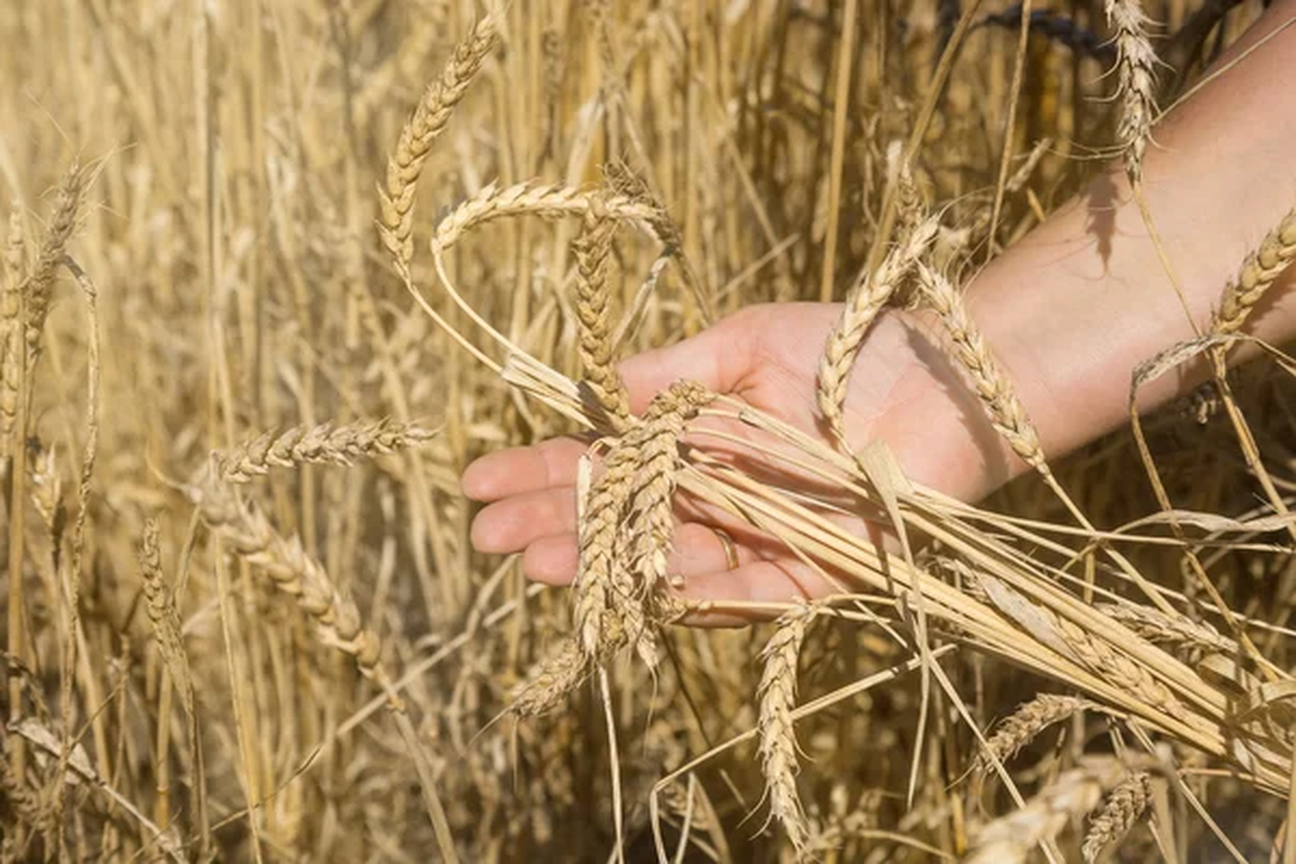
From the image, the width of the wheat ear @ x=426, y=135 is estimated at 1 centimetre.
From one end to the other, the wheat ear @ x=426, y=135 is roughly 9 centimetres.
